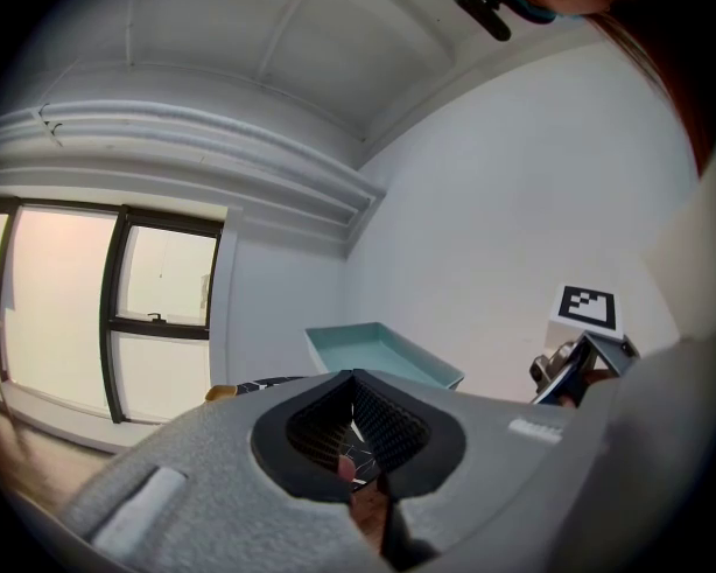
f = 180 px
What depth does the camera see the spot at [288, 370] at in centimetres?
about 122.4 cm
What is the distance between the camera and the spot at [362, 219] in centimetres?
about 151.4 cm
What's the z-distance of the spot at [495, 372] from the camera in centimetres?
about 60.7 cm
Find which of the spot at [471, 285] and the spot at [348, 217] lies farther from the camera.
the spot at [348, 217]
Which of the spot at [454, 325] and the spot at [491, 278] is at the front, depth-wise?
the spot at [491, 278]
